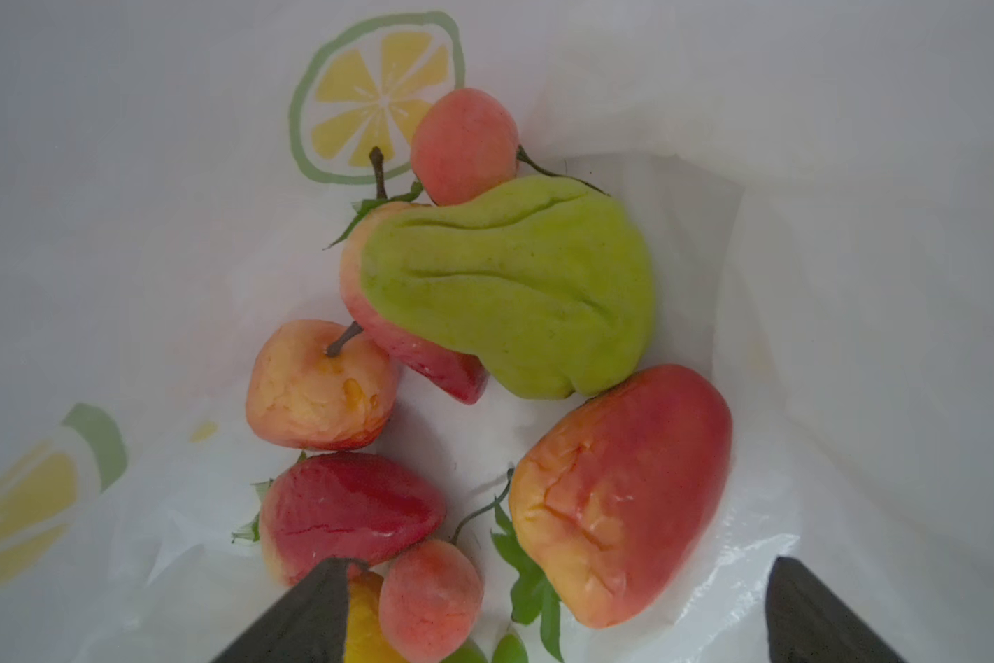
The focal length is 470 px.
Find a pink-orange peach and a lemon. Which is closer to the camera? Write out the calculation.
Pink-orange peach: pixel (321, 401), depth ≈ 16.8 cm
Lemon: pixel (391, 66), depth ≈ 21.8 cm
Comparison: 16.8 < 21.8
Answer: pink-orange peach
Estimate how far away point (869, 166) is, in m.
0.138
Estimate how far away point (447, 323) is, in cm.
12.5
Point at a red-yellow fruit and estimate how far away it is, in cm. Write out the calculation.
Location: (620, 482)
Edges: (541, 566), (727, 408)
Size in pixels = √((727 − 541)² + (566 − 408)²) = 244 px
Real size ≈ 6.8 cm
Depth = focal length × real size ÷ size in pixels = 470 × 6.8 ÷ 244 = 13.1 cm
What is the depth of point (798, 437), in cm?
14.2
